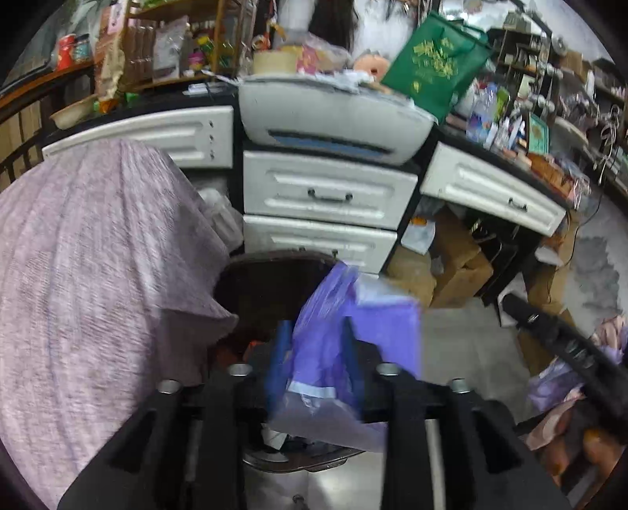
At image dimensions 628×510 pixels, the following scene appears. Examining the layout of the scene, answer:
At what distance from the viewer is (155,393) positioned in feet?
0.198

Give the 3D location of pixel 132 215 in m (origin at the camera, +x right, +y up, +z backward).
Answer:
(-0.135, 0.035, -0.138)

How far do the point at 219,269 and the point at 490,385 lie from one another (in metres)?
1.134

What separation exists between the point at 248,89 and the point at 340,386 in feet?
1.584

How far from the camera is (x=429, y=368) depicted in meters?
0.796

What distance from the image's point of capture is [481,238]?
91.1 cm

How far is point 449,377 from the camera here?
773 mm

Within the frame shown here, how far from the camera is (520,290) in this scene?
42.25 inches

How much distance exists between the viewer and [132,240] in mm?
122

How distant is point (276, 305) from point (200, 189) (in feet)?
1.222

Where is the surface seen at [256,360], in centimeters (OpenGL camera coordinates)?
(-2.3, -3.7, -8.5)

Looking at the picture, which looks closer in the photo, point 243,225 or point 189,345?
point 189,345

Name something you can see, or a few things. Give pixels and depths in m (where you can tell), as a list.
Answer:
- purple plastic tissue pack [377,337]
- purple-grey cloth [86,275]
- dark brown trash bin [267,275]: 0.375 m

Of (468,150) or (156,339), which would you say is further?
(468,150)

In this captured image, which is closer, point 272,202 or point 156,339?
point 156,339

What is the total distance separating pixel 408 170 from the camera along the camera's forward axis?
52.5 cm

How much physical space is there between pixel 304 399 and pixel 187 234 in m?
0.151

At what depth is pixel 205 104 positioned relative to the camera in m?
0.391
